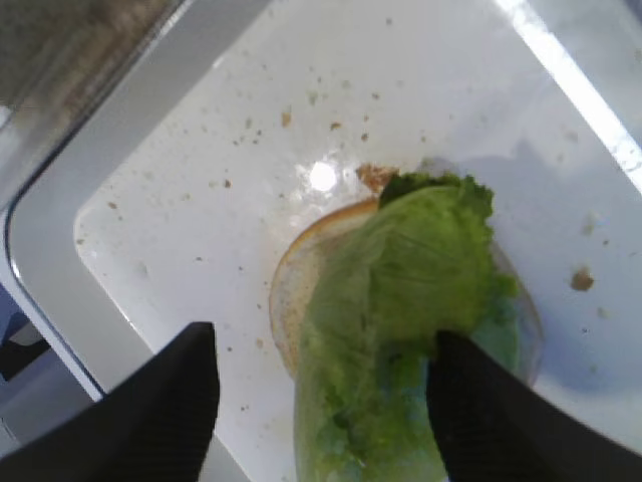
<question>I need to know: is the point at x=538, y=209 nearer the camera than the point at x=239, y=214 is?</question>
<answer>yes</answer>
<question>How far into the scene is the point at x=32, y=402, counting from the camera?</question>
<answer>~46.5 centimeters</answer>
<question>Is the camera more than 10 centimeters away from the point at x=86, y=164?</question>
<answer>yes</answer>
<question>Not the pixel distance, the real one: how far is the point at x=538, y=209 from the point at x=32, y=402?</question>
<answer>~49.2 centimeters</answer>
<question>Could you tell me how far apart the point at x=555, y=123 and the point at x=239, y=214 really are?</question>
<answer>~11.2 centimeters</answer>
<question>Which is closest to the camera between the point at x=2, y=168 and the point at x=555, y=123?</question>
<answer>the point at x=555, y=123</answer>
